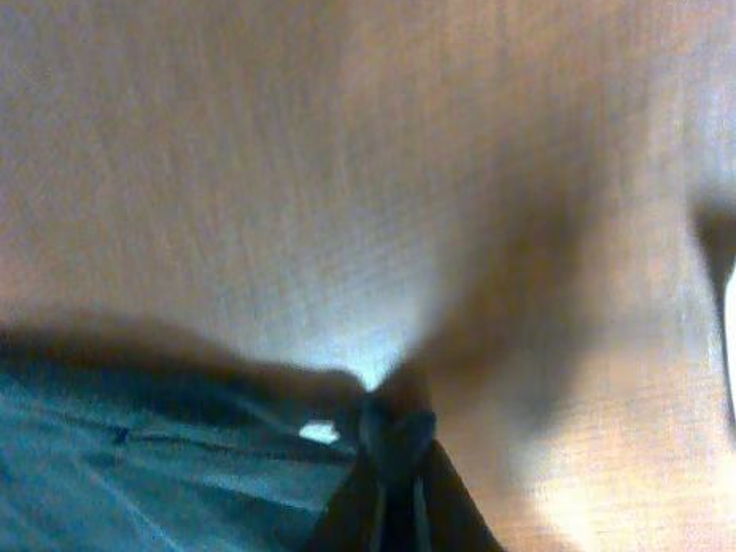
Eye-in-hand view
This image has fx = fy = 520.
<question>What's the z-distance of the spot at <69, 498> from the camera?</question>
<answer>16 centimeters</answer>
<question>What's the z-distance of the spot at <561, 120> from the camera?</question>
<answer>6 centimeters</answer>
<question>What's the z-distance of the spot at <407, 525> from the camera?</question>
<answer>7 centimeters</answer>
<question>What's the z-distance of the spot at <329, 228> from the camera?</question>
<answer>9 centimeters</answer>
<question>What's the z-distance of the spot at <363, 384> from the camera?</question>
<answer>10 centimeters</answer>
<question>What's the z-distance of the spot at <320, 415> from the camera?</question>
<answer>10 centimeters</answer>
